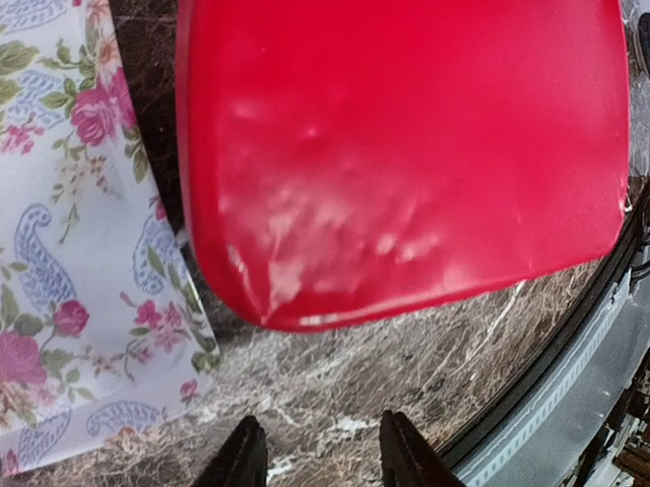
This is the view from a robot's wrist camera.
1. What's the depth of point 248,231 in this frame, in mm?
Roughly 67 mm from the viewpoint.
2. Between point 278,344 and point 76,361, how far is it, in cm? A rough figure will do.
Roughly 8 cm in a straight line.
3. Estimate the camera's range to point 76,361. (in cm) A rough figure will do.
It's 10 cm away.
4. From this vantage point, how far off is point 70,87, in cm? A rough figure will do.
Point 70,87 sits about 8 cm away.
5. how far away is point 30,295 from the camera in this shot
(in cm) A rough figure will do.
Around 9 cm.
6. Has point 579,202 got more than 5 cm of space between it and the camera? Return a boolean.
true
